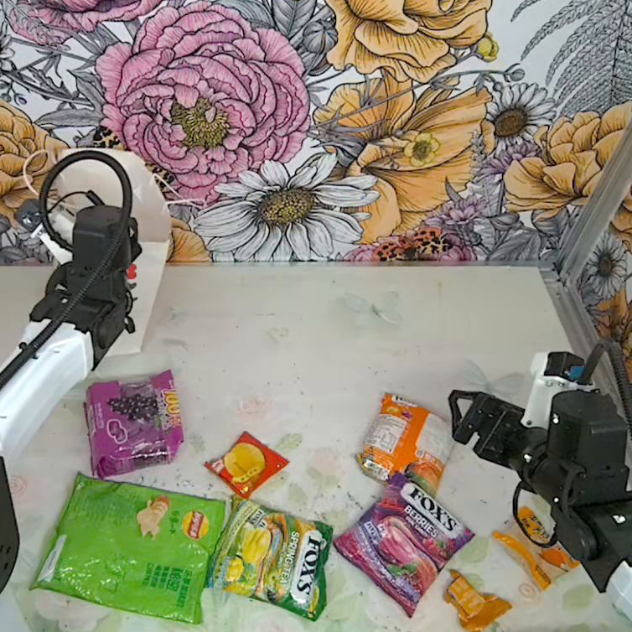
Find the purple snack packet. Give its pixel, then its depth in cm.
(137, 427), 94.1 cm
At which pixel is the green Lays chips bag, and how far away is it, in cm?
(146, 551), 88.0 cm
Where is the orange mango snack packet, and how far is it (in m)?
(403, 434), 0.961 m
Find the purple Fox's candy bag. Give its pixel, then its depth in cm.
(405, 538), 86.6 cm
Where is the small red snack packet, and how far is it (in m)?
(248, 466), 0.944 m
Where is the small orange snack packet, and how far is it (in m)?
(476, 610), 0.827 m
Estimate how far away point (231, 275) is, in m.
0.889
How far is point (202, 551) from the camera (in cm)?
87.6
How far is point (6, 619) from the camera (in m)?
0.575
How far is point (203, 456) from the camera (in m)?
0.969
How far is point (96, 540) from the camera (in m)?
0.869
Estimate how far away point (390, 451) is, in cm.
94.4
